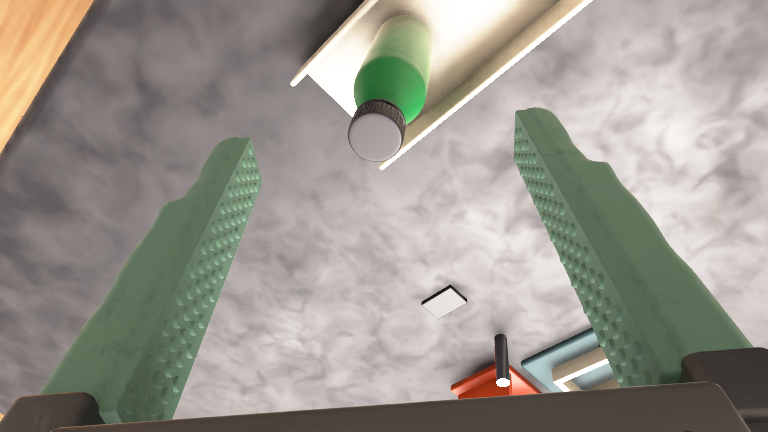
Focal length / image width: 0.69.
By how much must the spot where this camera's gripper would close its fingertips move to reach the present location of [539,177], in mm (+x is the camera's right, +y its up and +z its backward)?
(40, -11, 29)

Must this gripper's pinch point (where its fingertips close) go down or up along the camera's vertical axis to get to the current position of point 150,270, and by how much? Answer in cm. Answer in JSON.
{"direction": "down", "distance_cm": 3.3}

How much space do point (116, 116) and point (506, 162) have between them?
0.309 m

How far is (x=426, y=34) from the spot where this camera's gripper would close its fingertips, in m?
0.193

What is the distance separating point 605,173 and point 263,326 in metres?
0.474

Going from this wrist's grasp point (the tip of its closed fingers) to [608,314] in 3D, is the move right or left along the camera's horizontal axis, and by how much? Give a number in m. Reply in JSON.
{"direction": "right", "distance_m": 0.041}

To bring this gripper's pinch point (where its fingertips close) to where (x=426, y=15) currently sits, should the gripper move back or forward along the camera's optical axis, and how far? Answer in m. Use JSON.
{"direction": "forward", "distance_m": 0.179}

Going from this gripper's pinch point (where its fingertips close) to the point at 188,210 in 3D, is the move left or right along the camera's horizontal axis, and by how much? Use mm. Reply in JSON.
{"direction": "left", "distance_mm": 47}

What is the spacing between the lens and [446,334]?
1.695 feet

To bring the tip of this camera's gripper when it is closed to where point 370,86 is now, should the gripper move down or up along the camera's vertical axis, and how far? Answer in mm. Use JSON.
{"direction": "up", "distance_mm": 44}

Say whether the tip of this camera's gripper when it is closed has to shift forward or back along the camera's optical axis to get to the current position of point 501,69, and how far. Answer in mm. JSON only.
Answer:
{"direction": "forward", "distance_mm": 162}

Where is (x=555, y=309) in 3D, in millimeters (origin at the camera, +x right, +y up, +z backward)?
(155, -84, -480)

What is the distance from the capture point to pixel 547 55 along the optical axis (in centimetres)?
35.3

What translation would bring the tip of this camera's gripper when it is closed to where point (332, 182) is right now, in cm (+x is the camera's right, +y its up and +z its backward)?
(-4.2, 0.6, -26.6)

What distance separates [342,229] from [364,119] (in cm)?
22.8

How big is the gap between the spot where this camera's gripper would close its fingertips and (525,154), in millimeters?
44

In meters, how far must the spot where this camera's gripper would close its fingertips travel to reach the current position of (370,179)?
0.260

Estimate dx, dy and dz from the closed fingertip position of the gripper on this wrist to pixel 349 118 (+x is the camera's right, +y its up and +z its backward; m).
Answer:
(-0.026, 0.052, -0.231)

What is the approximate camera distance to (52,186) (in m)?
0.475

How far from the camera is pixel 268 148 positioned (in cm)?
42.3
